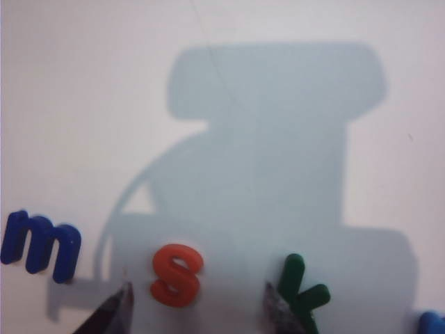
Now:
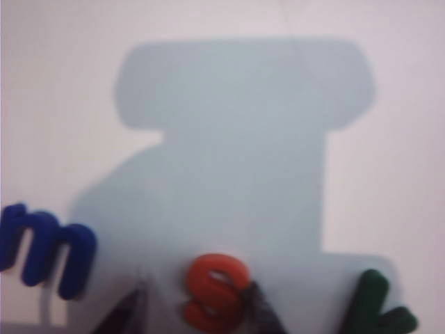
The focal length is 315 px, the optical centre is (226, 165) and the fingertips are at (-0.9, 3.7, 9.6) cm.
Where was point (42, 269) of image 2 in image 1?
[42, 261]
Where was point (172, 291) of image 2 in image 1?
[141, 273]
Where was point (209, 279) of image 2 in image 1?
[170, 264]
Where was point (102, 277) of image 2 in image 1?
[86, 266]
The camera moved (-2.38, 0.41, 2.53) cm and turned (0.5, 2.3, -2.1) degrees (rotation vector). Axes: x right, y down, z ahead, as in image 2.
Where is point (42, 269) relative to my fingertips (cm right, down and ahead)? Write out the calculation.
Same point in image 1: (42, 261)
Lens distortion: small
Corrected for the turn = (42, 261) rotated by (-0.5, -2.3, 2.1) degrees = (21, 259)
Parallax in x = 21 - 42 = -21 px
Pixels from centre = 21 - 226 = -205 px
Depth = (focal length * move right - pixels from centre * move ahead) / parallax = (315 * (-2.38) - (-205) * 2.53) / (-21) = (-749.7 - (-518.65)) / (-21) = -231.05 / (-21) = 11.0 cm
Right of the camera = (x - centre x) * depth / focal length = (42 - 226) * 11.0 / 315 = -6.4 cm
Down from the camera = (y - centre y) * depth / focal length = (269 - 165) * 11.0 / 315 = 3.6 cm
Offset = (right, down, depth) - fingertips = (-6.4, 3.6, 11.0) - (-0.9, 3.7, 9.6) = (-5.5, -0.1, 1.4) cm
Is that point where the fingertips would close? no
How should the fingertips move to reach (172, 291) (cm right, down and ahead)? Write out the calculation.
Same point in image 1: (141, 273)
Lens distortion: small
Corrected for the turn = (141, 273) rotated by (-0.5, -2.3, 2.1) degrees = (123, 274)
Parallax in x = 123 - 172 = -49 px
Pixels from centre = 123 - 226 = -103 px
Depth = (focal length * move right - pixels from centre * move ahead) / parallax = (315 * (-2.38) - (-103) * 2.53) / (-49) = (-749.7 - (-260.59)) / (-49) = -489.11 / (-49) = 10.0 cm
Right of the camera = (x - centre x) * depth / focal length = (172 - 226) * 10.0 / 315 = -1.7 cm
Down from the camera = (y - centre y) * depth / focal length = (291 - 165) * 10.0 / 315 = 4.0 cm
Offset = (right, down, depth) - fingertips = (-1.7, 4.0, 10.0) - (-0.9, 3.7, 9.6) = (-0.8, 0.3, 0.4) cm
Is that point where the fingertips would close? yes
